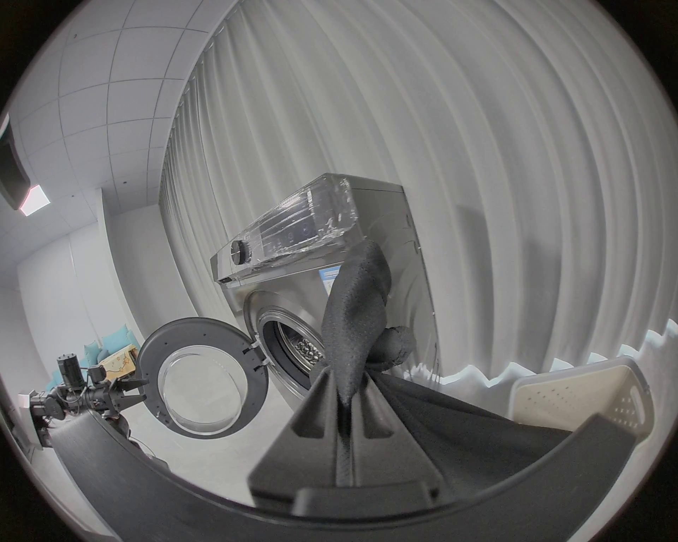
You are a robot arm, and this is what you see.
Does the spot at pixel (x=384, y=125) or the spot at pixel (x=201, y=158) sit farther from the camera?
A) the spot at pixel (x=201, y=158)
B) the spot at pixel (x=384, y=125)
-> A
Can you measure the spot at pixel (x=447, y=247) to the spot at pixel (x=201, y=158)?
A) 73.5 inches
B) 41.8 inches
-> A
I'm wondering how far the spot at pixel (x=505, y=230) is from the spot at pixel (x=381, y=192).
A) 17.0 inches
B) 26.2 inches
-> A
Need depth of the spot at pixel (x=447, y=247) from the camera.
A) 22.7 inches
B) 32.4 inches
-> A
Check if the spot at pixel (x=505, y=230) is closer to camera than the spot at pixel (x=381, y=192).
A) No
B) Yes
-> A
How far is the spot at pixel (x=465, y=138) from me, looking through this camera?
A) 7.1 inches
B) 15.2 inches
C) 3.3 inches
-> B
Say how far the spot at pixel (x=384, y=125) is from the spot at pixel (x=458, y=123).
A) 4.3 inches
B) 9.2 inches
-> B
